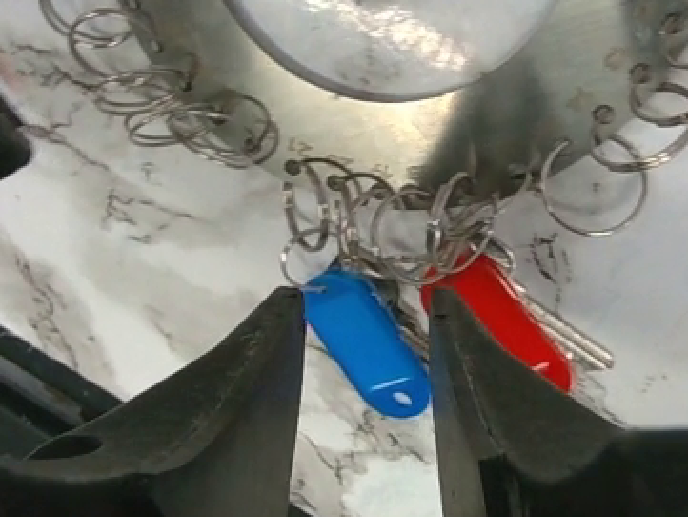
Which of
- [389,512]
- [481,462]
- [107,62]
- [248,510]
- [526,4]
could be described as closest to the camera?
[481,462]

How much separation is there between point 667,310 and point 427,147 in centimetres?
6.8

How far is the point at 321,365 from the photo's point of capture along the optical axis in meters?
0.22

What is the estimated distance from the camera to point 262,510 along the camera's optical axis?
10.4 cm

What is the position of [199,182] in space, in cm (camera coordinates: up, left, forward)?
(2.1, 3.9, 20.3)

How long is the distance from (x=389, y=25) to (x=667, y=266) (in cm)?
8.4

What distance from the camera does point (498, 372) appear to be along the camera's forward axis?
9.8cm

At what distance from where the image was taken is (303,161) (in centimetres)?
18.6

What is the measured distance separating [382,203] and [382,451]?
0.266ft

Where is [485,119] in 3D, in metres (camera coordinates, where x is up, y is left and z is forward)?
(0.031, -0.032, 0.164)

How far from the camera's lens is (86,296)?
9.39 inches

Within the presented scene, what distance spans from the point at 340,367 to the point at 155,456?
14.3cm

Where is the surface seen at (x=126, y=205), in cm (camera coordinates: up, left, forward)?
(1.5, 6.1, 21.6)

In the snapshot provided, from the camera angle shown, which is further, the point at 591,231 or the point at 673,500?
the point at 591,231

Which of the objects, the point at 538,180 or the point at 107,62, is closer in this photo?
the point at 538,180

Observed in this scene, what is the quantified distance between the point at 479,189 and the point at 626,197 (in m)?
0.03

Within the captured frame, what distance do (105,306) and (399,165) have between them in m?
0.11

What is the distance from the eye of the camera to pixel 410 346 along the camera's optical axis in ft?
0.66

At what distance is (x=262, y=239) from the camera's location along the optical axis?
0.20 metres

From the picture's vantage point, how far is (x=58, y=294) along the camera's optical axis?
0.24 m

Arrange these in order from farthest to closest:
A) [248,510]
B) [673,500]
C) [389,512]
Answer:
[389,512], [248,510], [673,500]

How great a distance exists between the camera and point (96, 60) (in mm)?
197

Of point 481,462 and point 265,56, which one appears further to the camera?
point 265,56
